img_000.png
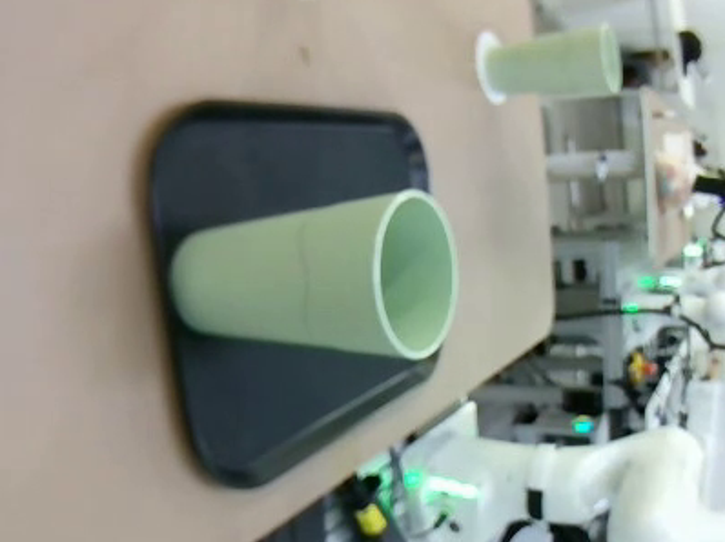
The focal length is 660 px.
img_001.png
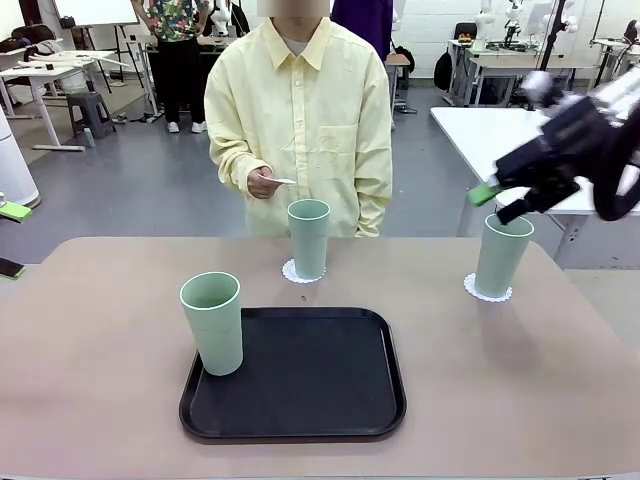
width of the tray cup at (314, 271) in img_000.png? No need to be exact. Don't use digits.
Seven centimetres.
